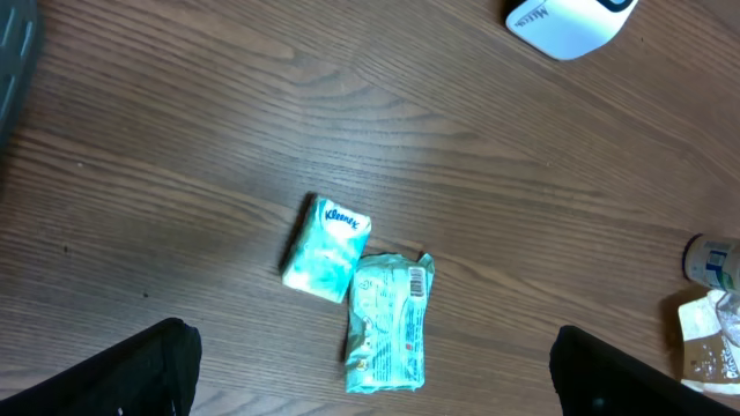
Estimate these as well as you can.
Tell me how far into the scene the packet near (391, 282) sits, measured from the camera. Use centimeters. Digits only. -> 32.3
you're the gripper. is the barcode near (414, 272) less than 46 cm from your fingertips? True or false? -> true
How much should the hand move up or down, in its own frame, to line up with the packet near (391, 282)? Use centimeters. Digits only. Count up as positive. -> -12.7
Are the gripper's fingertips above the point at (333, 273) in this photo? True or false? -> false
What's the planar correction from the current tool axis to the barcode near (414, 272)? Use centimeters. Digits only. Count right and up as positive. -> 3.9, -12.4
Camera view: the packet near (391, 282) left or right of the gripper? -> right
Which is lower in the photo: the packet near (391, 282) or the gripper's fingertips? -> the gripper's fingertips
